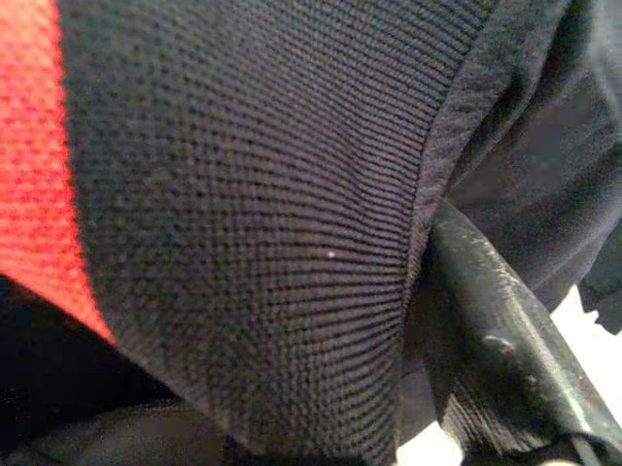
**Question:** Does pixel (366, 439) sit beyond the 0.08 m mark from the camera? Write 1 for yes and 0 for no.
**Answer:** 0

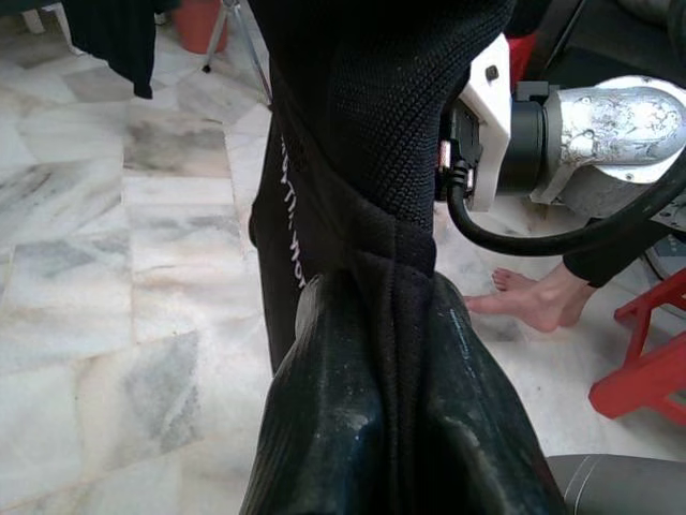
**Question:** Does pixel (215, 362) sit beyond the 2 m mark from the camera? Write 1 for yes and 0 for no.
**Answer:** 0

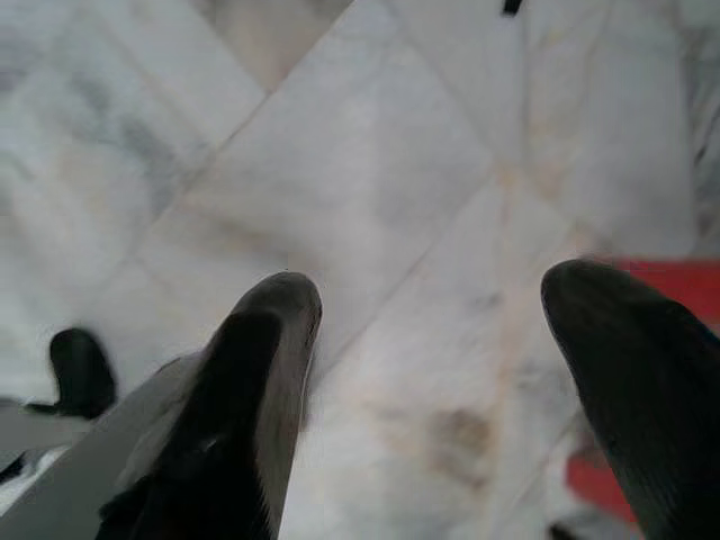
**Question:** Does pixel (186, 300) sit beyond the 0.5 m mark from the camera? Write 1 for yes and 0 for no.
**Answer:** 1

